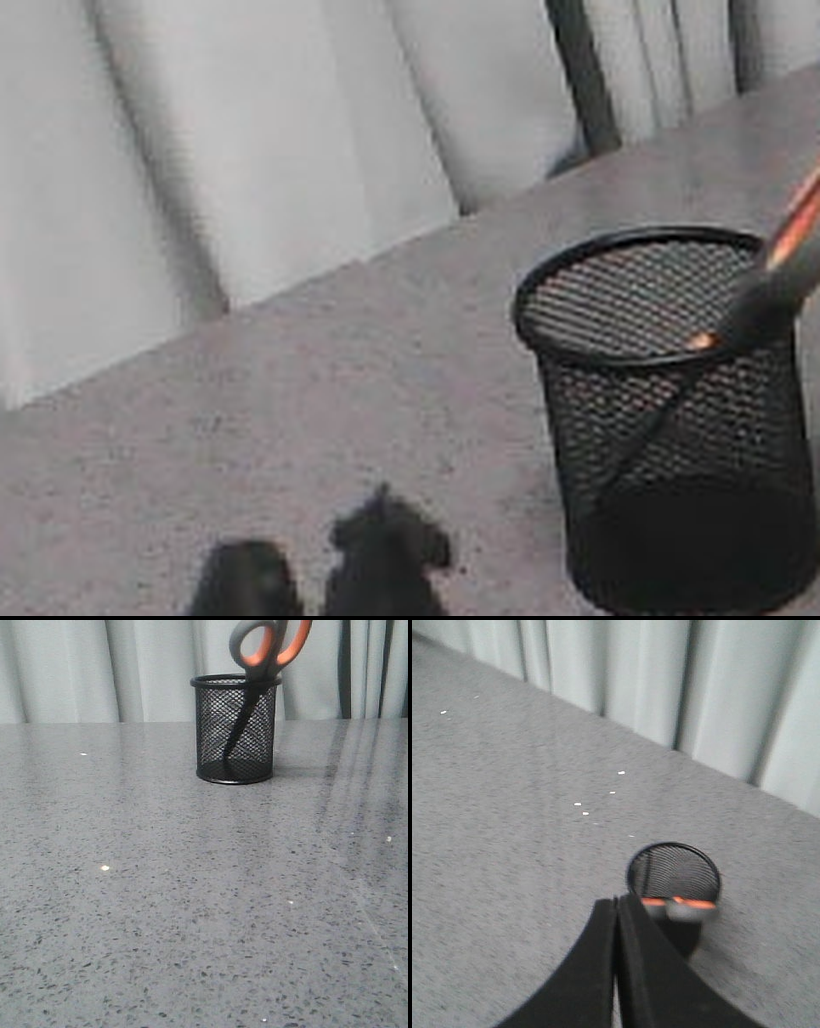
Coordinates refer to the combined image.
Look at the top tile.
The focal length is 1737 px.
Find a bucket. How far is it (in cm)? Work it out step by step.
Location: (676, 430)
Edges: (556, 455), (799, 401)
Size in pixels = √((799 − 556)² + (455 − 401)²) = 249 px
Real size ≈ 7.4 cm
Depth = focal length × real size ÷ size in pixels = 1737 × 7.4 ÷ 249 = 51.6 cm
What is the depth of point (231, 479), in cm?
66.7
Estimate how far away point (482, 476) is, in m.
0.637
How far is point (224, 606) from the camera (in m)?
0.100
